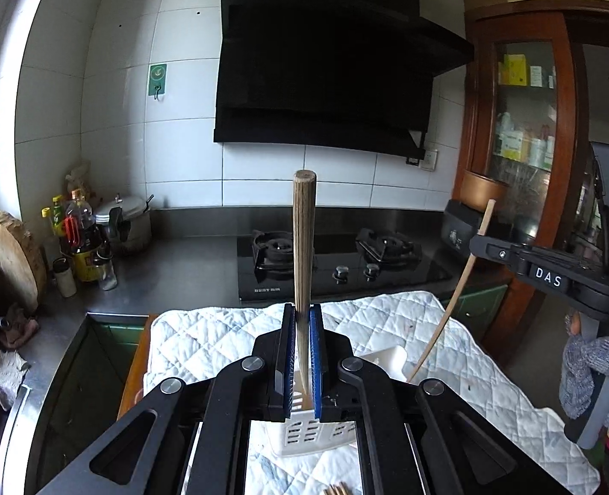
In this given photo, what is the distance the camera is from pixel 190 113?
84.6cm

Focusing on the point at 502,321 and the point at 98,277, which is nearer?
the point at 98,277

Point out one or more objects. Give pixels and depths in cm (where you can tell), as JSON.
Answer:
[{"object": "white utensil holder", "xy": [380, 360]}, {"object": "wooden chopstick", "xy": [303, 242], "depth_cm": 9.3}]

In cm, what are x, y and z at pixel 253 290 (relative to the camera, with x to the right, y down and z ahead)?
(-14.2, 11.9, 72.3)

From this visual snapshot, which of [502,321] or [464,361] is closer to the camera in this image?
[464,361]

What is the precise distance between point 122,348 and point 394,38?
134.9 centimetres

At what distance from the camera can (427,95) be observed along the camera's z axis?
0.93 meters

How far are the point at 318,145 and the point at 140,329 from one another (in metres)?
0.92

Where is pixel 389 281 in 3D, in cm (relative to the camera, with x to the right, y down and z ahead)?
(27.5, 11.2, 82.3)

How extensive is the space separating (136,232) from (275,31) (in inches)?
33.98

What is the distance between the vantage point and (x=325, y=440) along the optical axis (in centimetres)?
29.0

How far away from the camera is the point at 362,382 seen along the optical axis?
71mm

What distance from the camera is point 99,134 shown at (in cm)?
76.1

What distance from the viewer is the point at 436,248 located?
3.578ft

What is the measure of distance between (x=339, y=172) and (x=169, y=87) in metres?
0.79

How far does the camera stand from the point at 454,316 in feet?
2.80

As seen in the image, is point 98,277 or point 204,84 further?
point 204,84

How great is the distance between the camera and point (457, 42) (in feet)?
2.01
